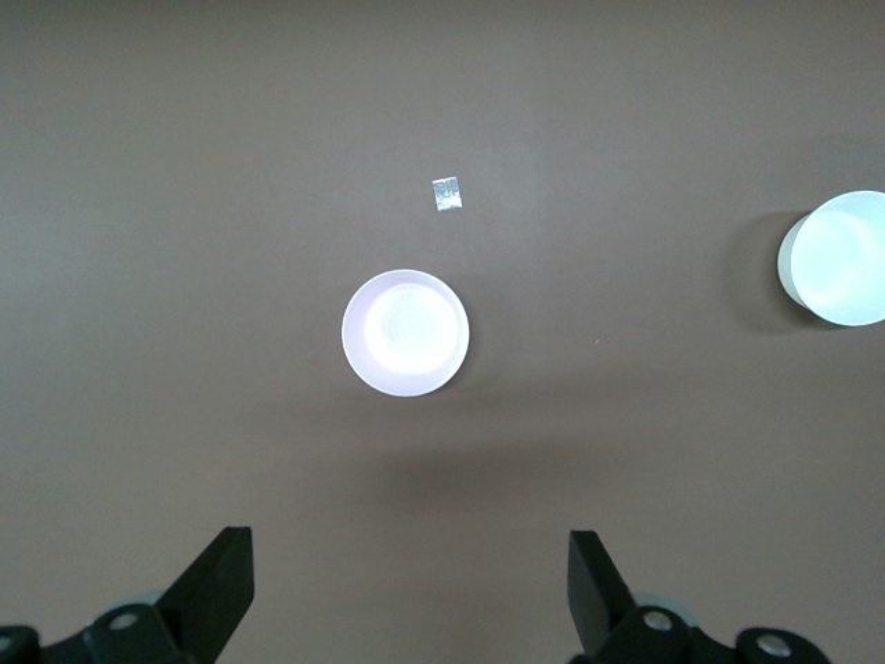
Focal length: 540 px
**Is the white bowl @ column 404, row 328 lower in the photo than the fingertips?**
No.

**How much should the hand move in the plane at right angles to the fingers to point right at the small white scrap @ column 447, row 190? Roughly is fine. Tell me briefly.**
Shift it 1 centimetre right and 18 centimetres up.

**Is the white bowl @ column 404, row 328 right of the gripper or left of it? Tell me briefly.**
Left.

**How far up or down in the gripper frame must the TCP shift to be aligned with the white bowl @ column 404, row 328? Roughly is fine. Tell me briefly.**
Jog 4 centimetres up.

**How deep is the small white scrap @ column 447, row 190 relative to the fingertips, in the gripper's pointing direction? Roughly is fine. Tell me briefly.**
Around 38 centimetres forward.

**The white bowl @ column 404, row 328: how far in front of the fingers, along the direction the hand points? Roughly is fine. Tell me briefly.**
Something like 39 centimetres.

